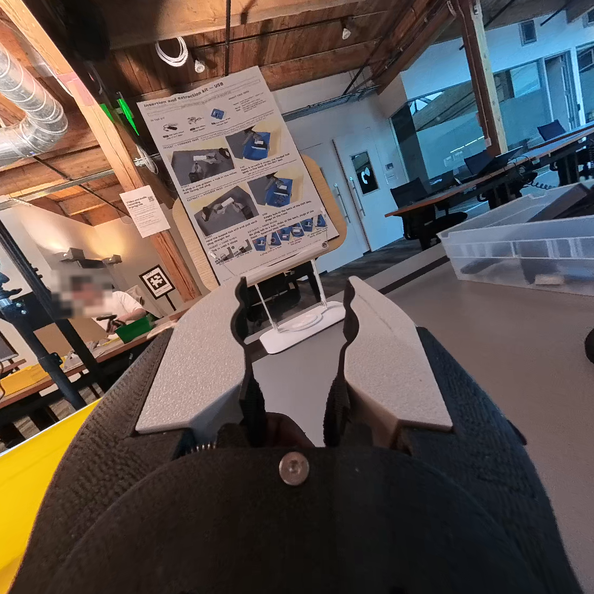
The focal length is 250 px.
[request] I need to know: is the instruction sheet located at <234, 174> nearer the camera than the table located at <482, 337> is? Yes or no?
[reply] no
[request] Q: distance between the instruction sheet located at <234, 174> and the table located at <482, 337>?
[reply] It's about 54 cm.
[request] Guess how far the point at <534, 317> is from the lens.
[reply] Maybe 30 cm.
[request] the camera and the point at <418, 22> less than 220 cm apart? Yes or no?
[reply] no
